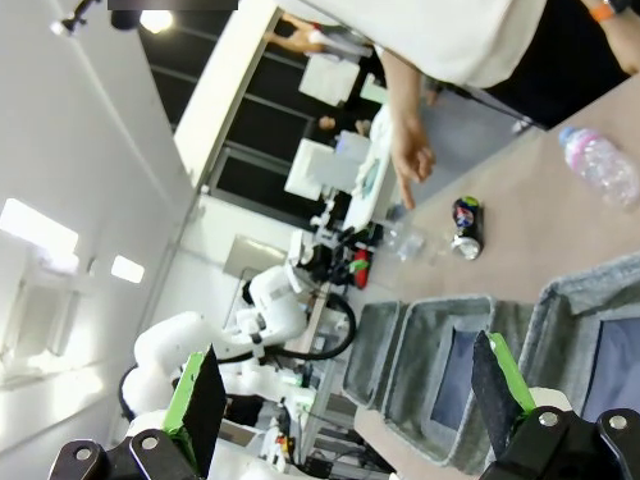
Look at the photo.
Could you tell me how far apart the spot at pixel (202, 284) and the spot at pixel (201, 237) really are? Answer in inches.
25.6 inches
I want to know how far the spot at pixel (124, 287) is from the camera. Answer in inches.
176.6 inches
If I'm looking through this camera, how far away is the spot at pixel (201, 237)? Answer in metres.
6.324 metres
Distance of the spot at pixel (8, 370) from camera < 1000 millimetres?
no
